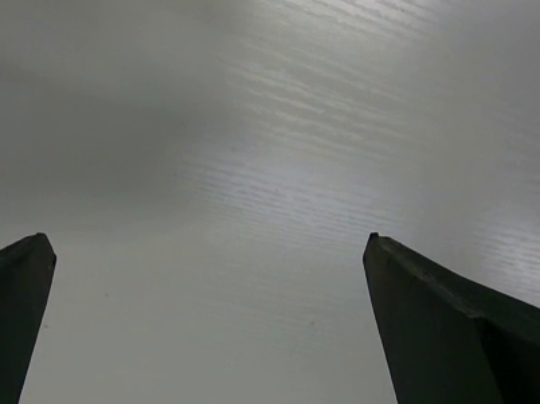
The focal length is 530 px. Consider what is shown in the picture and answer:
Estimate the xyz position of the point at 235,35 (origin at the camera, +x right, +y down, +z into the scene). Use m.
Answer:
(-0.013, -0.061, 0.189)

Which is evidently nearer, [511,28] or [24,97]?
[24,97]

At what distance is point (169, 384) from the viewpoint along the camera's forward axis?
27.0cm

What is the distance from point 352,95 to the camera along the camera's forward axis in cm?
21.1

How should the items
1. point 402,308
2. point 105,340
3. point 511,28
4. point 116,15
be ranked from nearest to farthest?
point 402,308 < point 116,15 < point 511,28 < point 105,340

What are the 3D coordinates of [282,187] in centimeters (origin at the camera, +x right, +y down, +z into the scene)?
(0.5, -0.6, 22.5)

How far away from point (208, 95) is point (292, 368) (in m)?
0.156

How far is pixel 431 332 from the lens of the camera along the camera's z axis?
0.106 m

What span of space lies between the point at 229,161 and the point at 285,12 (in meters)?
0.062

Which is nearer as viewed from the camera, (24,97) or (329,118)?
(24,97)

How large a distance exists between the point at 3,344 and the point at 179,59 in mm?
115

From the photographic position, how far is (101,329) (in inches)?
9.60

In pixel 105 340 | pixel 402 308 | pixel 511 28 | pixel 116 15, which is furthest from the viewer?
pixel 105 340

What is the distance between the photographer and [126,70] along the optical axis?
0.614ft

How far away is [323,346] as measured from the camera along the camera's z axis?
0.909 feet

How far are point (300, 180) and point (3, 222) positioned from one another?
0.406 ft

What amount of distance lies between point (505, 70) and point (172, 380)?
0.211m

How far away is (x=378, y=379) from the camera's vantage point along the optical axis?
0.977 ft

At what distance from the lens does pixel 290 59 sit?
0.650ft

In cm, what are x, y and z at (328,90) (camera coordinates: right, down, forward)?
(2.3, -4.4, 20.7)

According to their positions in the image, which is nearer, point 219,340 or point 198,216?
point 198,216

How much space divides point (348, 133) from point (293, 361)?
0.128m

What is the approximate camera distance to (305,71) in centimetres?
20.2
